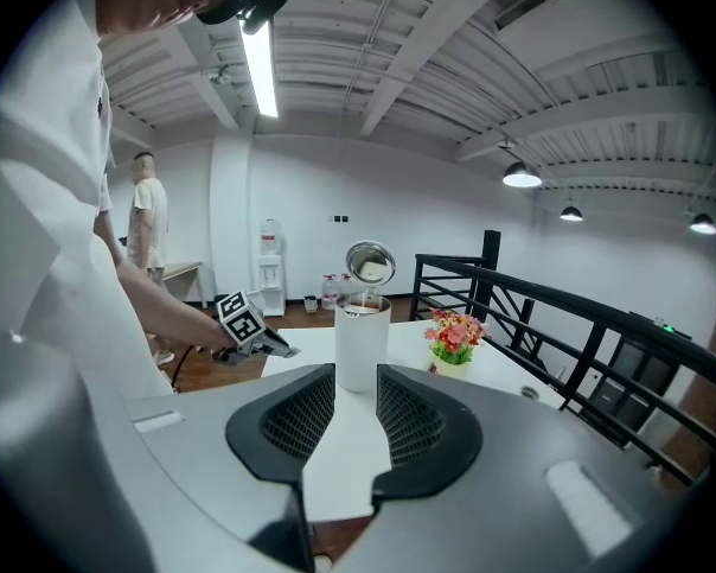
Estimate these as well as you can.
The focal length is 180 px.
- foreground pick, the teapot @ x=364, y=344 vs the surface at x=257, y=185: the teapot @ x=364, y=344
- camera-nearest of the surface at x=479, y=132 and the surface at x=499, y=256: the surface at x=479, y=132
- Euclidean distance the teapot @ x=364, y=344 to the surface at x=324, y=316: 2.3m
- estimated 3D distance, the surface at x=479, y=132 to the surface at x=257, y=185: 3.8m
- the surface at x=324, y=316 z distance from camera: 2.6m
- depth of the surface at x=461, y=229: 3.3m
